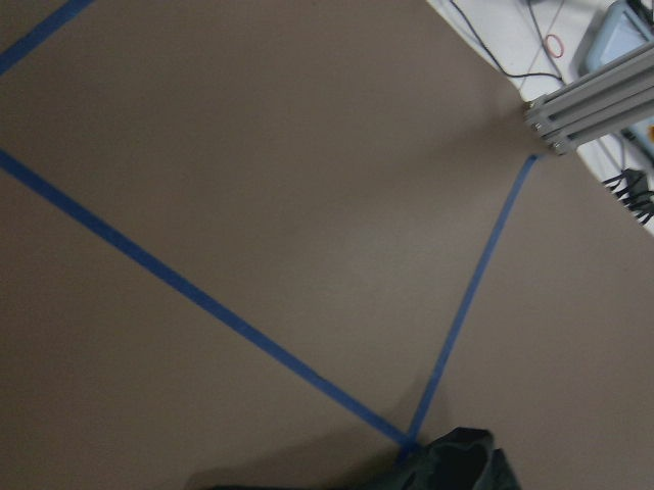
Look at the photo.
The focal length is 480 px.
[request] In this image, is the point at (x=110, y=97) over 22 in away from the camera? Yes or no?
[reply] no
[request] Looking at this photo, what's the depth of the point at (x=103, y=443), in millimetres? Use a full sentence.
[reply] In this image, the depth of the point at (x=103, y=443) is roughly 294 mm.
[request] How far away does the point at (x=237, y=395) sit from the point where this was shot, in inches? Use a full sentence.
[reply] The point at (x=237, y=395) lies at roughly 13 in from the camera.
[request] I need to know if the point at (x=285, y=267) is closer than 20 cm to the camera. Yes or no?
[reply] no
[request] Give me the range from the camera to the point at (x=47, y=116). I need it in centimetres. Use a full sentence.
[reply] Relative to the camera, the point at (x=47, y=116) sits at a depth of 32 cm.
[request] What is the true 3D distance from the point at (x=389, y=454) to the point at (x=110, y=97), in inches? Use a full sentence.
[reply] The 3D distance between the point at (x=389, y=454) and the point at (x=110, y=97) comes to 14 in.
